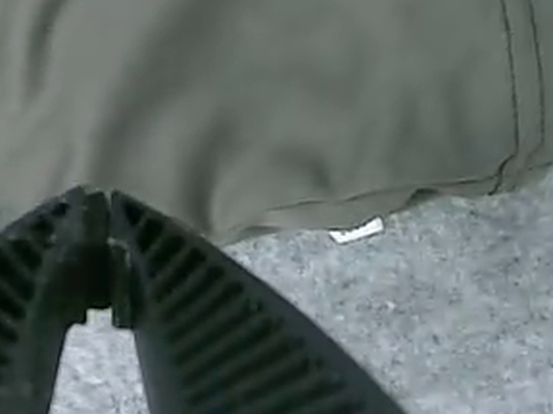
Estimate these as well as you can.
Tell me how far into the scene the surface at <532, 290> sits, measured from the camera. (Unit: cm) Its depth is about 27.5 cm.
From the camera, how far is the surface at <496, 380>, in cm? I'd say 28.2 cm.
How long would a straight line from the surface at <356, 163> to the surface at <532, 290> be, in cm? Just about 7.7 cm.
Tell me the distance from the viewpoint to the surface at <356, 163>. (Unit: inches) The surface at <356, 163> sits about 9.1 in away.
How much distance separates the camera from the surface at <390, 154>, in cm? Roughly 23.3 cm from the viewpoint.
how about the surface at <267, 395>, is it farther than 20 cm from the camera Nope.
